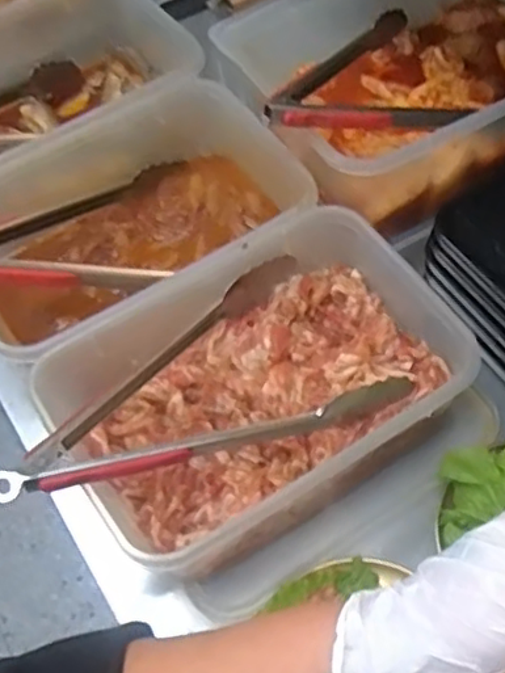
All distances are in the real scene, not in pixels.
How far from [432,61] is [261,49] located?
0.621ft

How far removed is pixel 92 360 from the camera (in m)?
0.65

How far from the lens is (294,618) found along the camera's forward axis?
0.947ft

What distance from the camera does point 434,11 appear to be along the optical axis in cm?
86.6

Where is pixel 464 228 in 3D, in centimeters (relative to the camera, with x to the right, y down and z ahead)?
(18.3, -9.0, 62.6)

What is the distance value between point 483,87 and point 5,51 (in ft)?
1.79

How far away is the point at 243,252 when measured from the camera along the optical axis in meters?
0.64

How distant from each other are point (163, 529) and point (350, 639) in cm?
32.4

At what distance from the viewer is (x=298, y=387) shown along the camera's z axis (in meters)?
0.63

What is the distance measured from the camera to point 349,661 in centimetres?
26.1

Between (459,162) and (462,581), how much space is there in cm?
54.4

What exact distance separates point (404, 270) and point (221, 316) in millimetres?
163

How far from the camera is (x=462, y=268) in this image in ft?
2.05

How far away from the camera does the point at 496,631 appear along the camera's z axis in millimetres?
241

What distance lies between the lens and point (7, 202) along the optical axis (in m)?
0.75

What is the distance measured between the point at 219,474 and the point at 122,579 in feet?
0.52

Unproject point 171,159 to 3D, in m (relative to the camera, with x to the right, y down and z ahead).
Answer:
(-0.078, -0.180, 0.826)

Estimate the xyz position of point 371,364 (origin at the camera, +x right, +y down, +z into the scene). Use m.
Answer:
(0.101, 0.024, 0.612)
